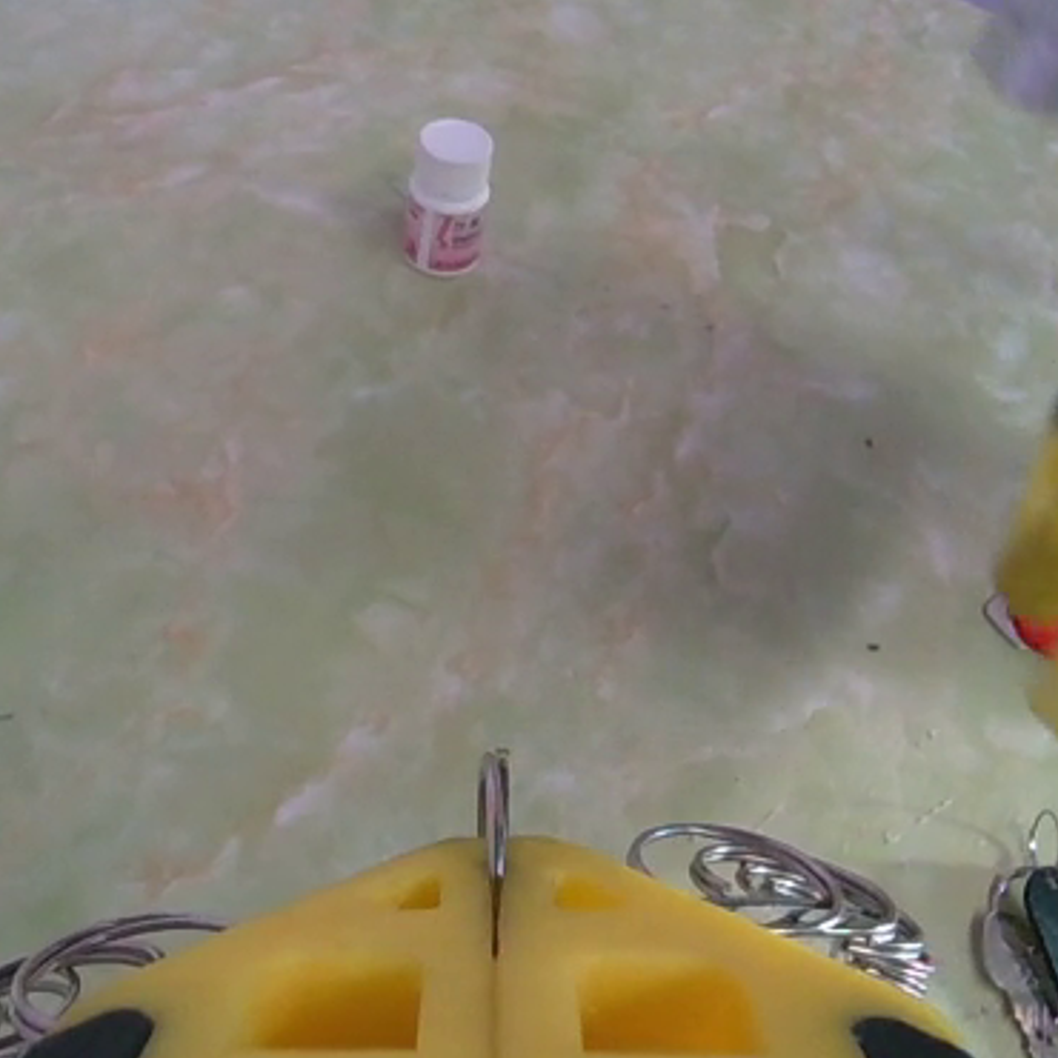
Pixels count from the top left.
1. Teleop here, how wide is the small white bottle so I can set the jaws?
~28 millimeters
2. Along its longest axis, how long is the small white bottle?
~55 millimeters
3. Please tell me the depth of the small white bottle as seen from the camera.
~389 millimeters
